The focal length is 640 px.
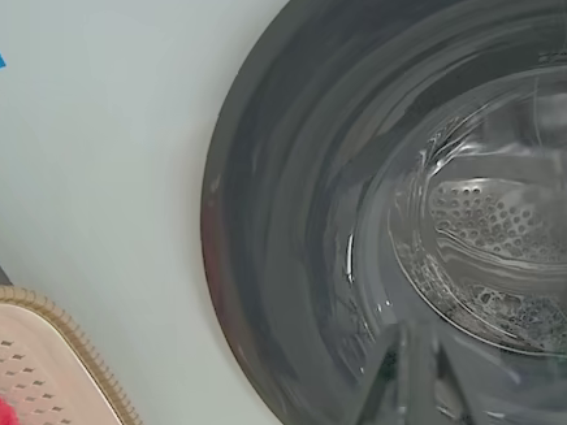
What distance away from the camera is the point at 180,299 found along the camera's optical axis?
51.2 centimetres

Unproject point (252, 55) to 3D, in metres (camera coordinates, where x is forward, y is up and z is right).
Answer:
(0.407, 0.093, -0.016)

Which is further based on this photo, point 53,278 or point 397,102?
point 53,278

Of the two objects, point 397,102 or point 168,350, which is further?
point 168,350

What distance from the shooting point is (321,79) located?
1.296 feet

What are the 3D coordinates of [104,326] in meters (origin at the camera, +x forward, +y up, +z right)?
(0.550, -0.096, -0.146)

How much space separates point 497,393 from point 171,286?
0.279 meters

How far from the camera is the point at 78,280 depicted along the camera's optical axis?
0.539 m

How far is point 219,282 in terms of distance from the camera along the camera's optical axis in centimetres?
45.2

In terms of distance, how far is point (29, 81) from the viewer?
0.483 m

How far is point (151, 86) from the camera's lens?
454 mm

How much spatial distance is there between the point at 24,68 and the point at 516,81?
0.328 metres

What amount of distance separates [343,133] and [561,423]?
0.994ft

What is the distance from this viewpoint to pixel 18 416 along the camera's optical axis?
1.607 ft

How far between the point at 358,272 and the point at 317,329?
5.2cm

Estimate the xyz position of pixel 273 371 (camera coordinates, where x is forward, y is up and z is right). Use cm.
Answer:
(47.0, -11.8, -0.7)

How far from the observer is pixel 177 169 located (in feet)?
1.537

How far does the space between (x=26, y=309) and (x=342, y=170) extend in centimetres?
23.4

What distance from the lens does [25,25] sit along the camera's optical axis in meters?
0.468

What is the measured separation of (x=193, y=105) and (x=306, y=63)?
9.3 centimetres
